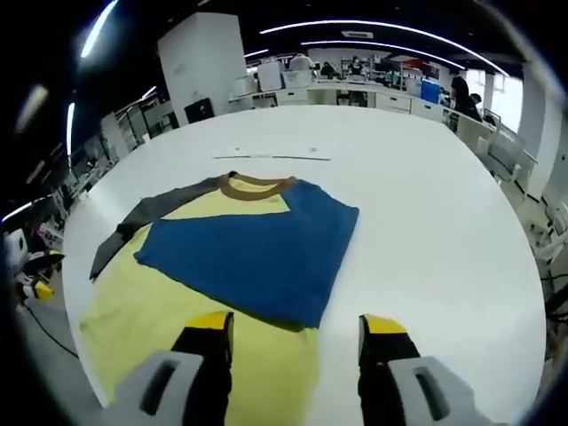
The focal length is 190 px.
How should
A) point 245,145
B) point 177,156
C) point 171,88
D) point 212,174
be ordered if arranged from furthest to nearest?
point 171,88, point 177,156, point 245,145, point 212,174

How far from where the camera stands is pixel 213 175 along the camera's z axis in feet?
1.211

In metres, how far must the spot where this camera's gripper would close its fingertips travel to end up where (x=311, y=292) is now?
0.034

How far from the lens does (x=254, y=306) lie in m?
0.159

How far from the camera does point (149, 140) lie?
44.76 inches

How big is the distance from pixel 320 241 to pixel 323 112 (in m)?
0.612

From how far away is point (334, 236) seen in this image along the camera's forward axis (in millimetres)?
204

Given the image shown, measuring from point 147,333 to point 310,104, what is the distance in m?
2.400

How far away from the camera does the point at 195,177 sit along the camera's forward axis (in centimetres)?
37.9

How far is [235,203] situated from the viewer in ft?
0.886

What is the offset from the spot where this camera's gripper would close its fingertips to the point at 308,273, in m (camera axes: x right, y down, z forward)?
(0.004, -0.011, 0.047)

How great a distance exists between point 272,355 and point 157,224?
0.274 meters

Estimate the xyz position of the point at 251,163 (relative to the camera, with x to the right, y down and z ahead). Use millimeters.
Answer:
(-85, -135, 374)

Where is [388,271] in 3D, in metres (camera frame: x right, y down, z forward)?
(0.100, 0.046, 0.173)

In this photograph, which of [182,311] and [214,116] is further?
[214,116]

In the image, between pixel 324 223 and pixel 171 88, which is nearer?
pixel 324 223

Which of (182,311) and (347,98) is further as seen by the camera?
(347,98)

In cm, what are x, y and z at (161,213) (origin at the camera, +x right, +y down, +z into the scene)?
(-24.2, -2.6, 28.4)

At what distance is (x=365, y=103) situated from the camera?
11.024ft

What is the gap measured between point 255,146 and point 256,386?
471mm

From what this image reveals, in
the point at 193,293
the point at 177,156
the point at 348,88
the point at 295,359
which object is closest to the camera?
the point at 295,359

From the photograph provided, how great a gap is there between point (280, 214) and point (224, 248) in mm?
82

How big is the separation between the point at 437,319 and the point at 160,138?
156.5 centimetres

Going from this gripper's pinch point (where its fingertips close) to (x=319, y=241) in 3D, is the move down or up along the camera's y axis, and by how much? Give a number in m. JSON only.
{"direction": "up", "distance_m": 0.040}

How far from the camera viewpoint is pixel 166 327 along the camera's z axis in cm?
15.0

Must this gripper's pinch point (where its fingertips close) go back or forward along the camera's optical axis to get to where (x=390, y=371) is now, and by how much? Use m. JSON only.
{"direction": "back", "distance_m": 0.081}

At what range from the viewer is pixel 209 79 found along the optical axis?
194.2cm
